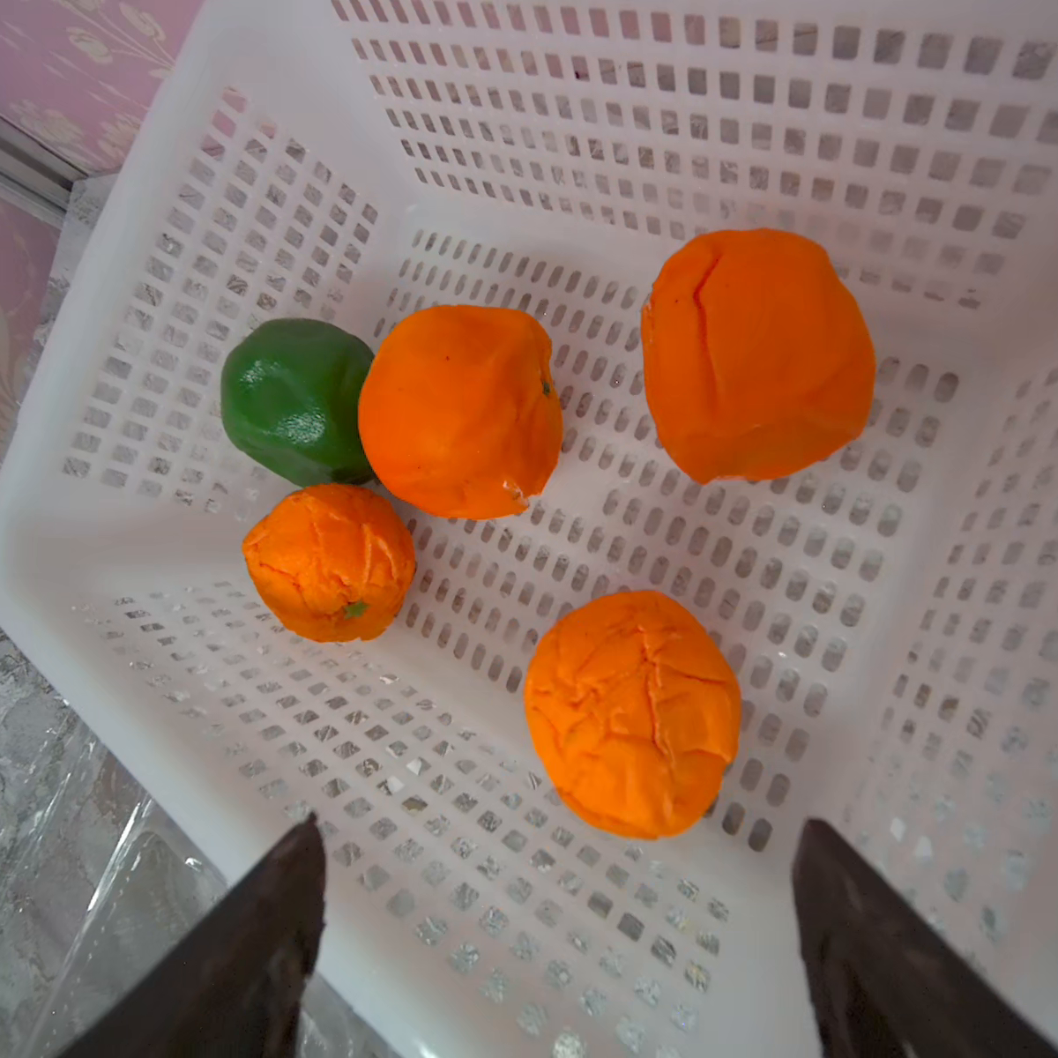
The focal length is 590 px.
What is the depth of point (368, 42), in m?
0.221
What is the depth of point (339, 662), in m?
0.254
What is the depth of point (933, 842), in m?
0.150
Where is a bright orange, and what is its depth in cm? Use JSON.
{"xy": [757, 346], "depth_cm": 17.3}
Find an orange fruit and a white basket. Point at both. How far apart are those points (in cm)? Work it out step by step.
Orange fruit: at (458, 394), depth: about 20.2 cm
White basket: at (1017, 611), depth: about 15.1 cm
Gap in the image plane: about 16.2 cm
Depth gap = 20.2 - 15.1 = 5.1 cm
Straight-line distance = sqrt(gap in the image plane^2 + depth gap^2) = sqrt(16.2^2 + 5.1^2) = 17.0 cm
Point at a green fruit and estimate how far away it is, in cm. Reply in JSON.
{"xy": [294, 372], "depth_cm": 23.1}
